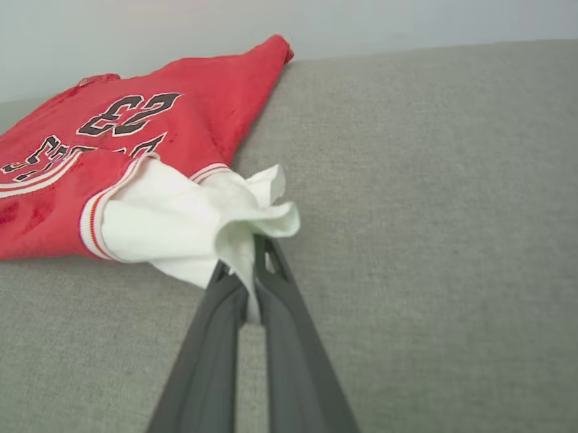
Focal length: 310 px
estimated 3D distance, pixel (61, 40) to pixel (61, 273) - 55cm
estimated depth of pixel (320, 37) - 51cm
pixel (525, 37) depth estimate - 49cm
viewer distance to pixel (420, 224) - 21cm
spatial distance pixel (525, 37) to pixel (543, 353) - 52cm
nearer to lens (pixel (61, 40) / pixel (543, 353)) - pixel (543, 353)
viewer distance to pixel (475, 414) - 15cm
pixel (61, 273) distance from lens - 21cm
